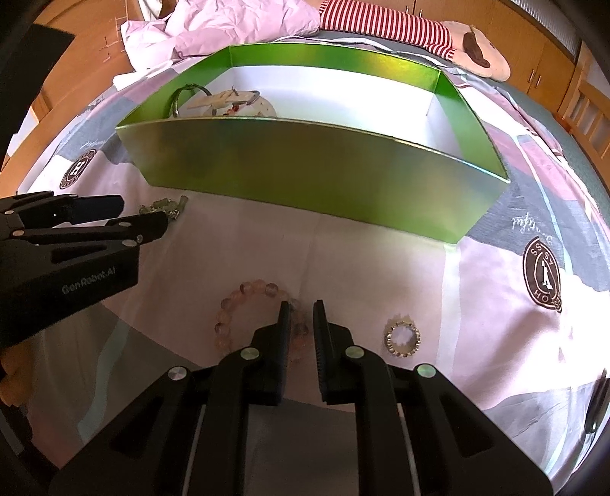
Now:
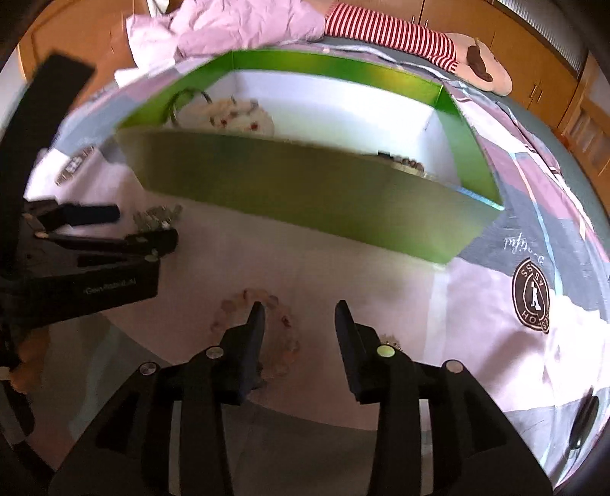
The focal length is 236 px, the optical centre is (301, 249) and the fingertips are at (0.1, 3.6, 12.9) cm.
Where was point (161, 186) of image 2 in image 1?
[166, 180]
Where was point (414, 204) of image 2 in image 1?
[422, 181]
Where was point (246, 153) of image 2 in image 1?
[247, 137]
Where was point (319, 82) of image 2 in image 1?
[318, 73]
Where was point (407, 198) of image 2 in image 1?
[414, 176]
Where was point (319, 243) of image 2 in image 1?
[327, 227]
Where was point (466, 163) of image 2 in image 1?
[469, 143]
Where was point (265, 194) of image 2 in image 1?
[270, 179]
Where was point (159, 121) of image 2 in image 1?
[160, 118]
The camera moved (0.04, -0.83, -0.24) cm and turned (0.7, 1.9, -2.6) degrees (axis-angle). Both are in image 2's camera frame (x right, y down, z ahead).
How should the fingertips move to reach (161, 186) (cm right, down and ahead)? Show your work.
Match in image 1: (166, 180)
Lens distortion: too large to triangulate
Depth by eye ≈ 16.7 cm
Right of the camera ≈ -11.7 cm
Down from the camera ≈ -5.2 cm
Offset = (right, down, depth) − fingertips = (-11.7, -5.2, 16.7) − (0.1, 3.6, 12.9) = (-11.8, -8.8, 3.8) cm
Is that point where the fingertips would close? no
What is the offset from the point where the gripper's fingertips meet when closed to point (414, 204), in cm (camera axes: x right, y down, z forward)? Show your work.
Match in image 1: (422, 181)
Lens distortion: too large to triangulate
Depth by eye ≈ 11.5 cm
Right of the camera ≈ 6.1 cm
Down from the camera ≈ -2.4 cm
Offset = (right, down, depth) − fingertips = (6.1, -2.4, 11.5) − (0.1, 3.6, 12.9) = (6.0, -6.0, -1.4) cm
Is that point where the fingertips would close? no
